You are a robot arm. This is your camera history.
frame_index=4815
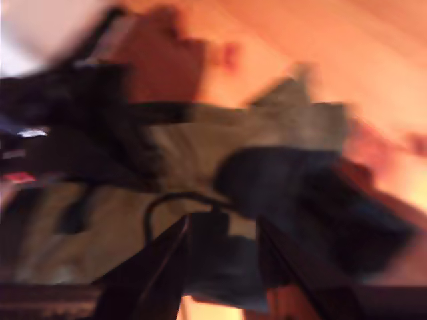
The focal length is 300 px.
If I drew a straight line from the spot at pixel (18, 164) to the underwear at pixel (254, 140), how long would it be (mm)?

Somewhere around 140mm.

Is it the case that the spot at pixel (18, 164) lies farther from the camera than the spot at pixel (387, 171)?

No.

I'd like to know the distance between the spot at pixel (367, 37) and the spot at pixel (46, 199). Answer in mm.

Approximately 273mm.

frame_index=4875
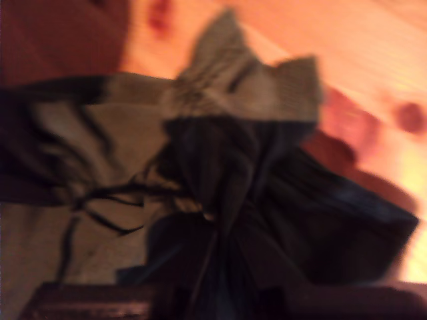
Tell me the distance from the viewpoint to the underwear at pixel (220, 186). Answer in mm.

About 127mm.

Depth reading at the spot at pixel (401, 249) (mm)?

About 129mm.

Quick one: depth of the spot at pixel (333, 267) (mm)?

Its depth is about 127mm.

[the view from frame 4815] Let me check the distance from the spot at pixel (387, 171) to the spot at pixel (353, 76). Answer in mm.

It comes to 68mm.

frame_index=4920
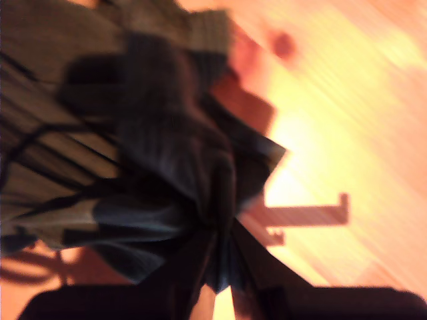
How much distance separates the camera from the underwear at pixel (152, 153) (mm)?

Roughly 155mm.

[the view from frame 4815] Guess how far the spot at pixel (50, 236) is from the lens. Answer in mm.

About 238mm.

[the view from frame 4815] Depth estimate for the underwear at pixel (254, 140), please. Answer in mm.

It's roughly 214mm from the lens.

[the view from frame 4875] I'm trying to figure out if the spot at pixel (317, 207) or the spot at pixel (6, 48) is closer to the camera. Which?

The spot at pixel (317, 207) is closer.

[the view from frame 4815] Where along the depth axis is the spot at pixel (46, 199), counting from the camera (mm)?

Maybe 249mm.

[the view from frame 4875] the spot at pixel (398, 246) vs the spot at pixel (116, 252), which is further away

Looks like the spot at pixel (116, 252).

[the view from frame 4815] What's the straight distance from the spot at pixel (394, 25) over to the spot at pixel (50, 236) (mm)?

The distance is about 294mm.

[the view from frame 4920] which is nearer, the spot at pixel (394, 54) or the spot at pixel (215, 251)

Going with the spot at pixel (215, 251).

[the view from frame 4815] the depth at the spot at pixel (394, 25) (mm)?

Approximately 208mm.

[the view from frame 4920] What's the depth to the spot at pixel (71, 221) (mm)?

That's 160mm.

